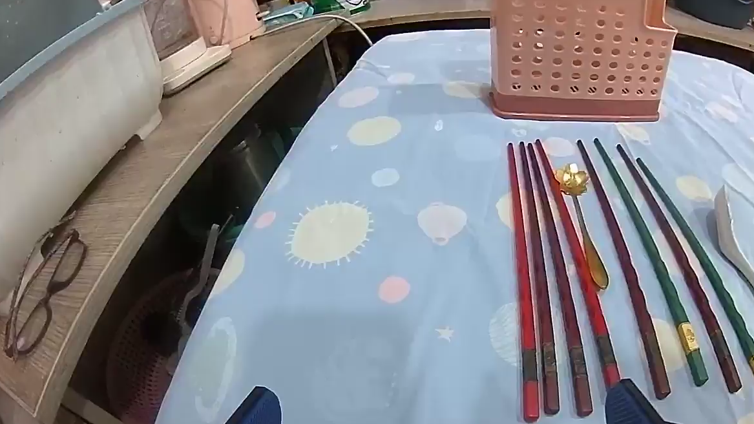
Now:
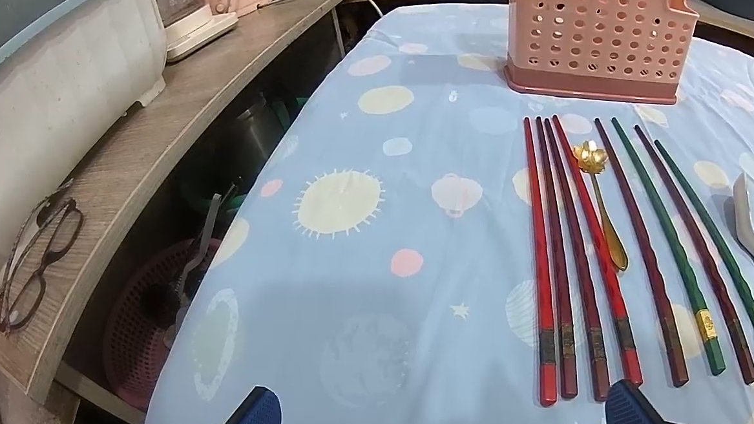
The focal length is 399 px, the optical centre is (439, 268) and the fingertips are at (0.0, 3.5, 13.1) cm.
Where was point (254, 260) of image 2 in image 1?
[250, 289]
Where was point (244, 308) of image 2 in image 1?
[242, 335]
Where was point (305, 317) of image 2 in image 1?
[299, 342]
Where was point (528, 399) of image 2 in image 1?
[512, 416]
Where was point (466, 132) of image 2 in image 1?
[452, 161]
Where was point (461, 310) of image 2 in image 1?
[446, 333]
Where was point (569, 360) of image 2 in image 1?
[551, 378]
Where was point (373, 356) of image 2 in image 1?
[363, 376]
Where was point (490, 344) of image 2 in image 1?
[474, 364]
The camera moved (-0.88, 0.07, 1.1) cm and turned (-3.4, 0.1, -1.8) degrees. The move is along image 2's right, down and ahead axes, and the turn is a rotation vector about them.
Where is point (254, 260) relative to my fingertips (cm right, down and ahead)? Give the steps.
In image 1: (250, 289)
Lens distortion: too large to triangulate
Depth by eye ≈ 24.6 cm
Right of the camera ≈ -12.4 cm
Down from the camera ≈ -0.6 cm
From the fingertips = (right, down, depth) − fingertips = (-12.4, -0.6, 24.6) − (0.0, 3.5, 13.1) = (-12.4, -4.1, 11.5) cm
If I closed now, would that point be between the fingertips? no
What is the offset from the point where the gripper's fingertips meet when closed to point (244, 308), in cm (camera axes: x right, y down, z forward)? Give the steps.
In image 1: (242, 335)
Lens distortion: too large to triangulate
Depth by eye ≈ 22.4 cm
Right of the camera ≈ -12.0 cm
Down from the camera ≈ 2.5 cm
From the fingertips = (right, down, depth) − fingertips = (-12.0, 2.5, 22.4) − (0.0, 3.5, 13.1) = (-12.0, -1.0, 9.3) cm
If I closed now, would that point be between the fingertips? no
